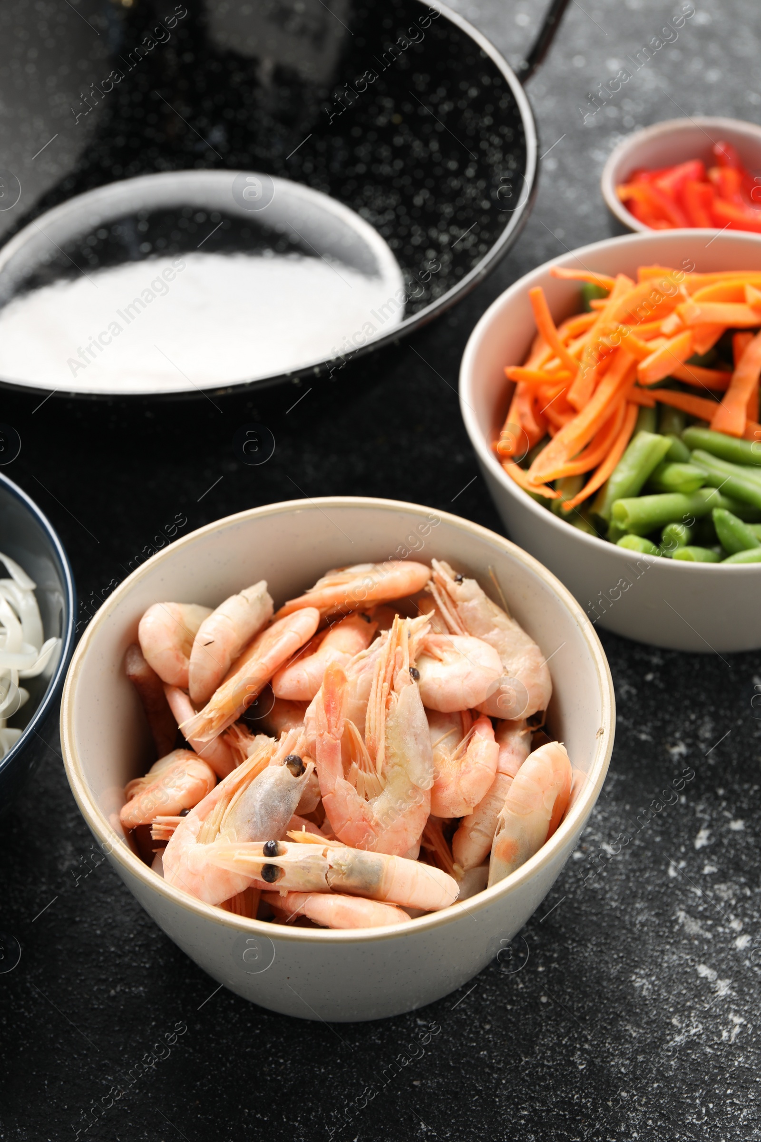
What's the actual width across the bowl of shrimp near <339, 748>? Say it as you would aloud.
fourteen centimetres

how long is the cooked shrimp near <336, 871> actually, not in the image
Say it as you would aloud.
seven centimetres

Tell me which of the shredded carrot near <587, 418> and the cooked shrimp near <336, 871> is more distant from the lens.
the shredded carrot

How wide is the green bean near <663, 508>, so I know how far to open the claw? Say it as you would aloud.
one centimetre

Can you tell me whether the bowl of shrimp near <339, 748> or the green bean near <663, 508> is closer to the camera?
the bowl of shrimp

